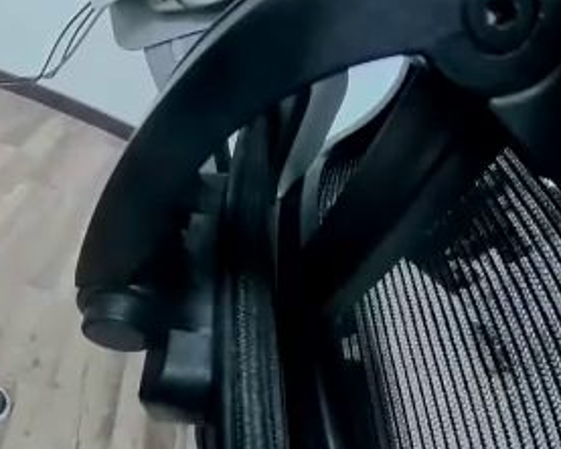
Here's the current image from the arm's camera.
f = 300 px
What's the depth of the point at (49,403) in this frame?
55.7 cm

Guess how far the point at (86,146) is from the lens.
124.8 cm

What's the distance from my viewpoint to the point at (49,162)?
106.2 cm

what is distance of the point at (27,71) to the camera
117.5 cm

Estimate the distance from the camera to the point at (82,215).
100.8 cm

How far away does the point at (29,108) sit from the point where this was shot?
118.3 cm

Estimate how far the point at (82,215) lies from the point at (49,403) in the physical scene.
68.3 cm

